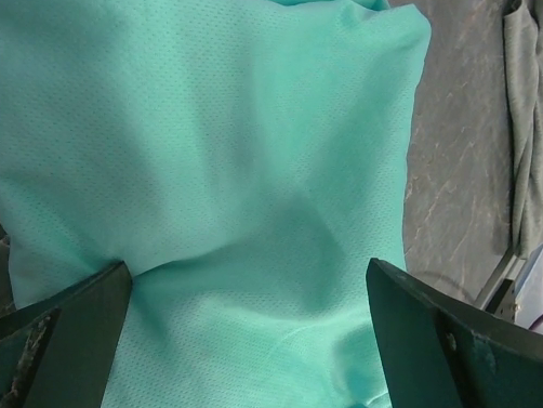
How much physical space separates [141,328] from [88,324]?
0.032 meters

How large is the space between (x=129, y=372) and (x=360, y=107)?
0.443 ft

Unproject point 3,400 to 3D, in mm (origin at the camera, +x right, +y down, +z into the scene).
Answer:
(-49, 36, 73)

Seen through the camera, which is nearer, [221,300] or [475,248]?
[221,300]

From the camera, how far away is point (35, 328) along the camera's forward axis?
0.279 feet

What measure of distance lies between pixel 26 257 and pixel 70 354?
0.035m

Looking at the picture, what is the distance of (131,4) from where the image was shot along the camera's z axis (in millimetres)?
107

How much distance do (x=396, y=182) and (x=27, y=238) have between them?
14.4 cm

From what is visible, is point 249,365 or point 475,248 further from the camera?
point 475,248

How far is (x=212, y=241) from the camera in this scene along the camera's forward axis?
15.3 centimetres

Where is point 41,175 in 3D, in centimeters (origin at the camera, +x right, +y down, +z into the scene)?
(-6.4, -0.8, 11.4)

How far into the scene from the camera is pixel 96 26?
0.350 ft

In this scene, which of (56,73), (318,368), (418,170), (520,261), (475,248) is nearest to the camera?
(56,73)

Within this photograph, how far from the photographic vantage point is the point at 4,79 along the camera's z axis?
10.7 cm

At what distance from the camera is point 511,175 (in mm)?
495

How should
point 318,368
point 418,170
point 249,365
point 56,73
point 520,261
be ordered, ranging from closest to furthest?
point 56,73
point 249,365
point 318,368
point 418,170
point 520,261

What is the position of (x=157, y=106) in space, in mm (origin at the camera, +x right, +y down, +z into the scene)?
(-33, -28, 120)

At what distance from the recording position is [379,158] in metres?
0.181

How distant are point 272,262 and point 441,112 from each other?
23.8cm

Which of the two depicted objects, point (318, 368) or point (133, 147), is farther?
point (318, 368)

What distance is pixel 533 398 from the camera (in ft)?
0.205

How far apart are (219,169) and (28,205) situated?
5.9 cm

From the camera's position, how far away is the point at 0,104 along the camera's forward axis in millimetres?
108
